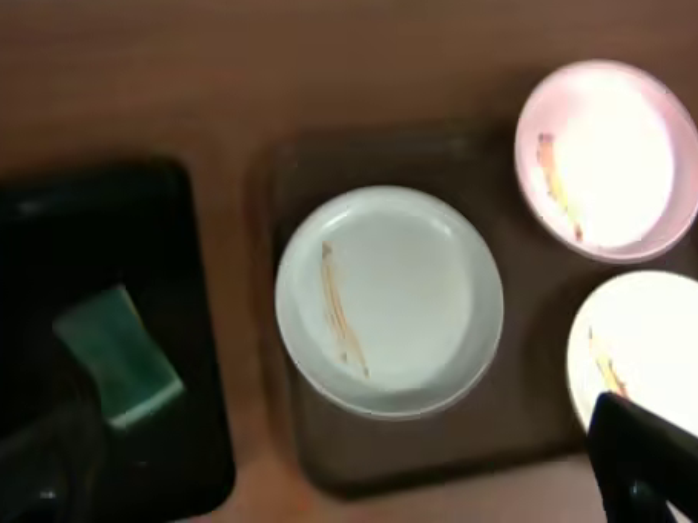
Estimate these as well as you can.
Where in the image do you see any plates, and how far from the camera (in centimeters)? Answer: column 390, row 296, 43.0 centimeters
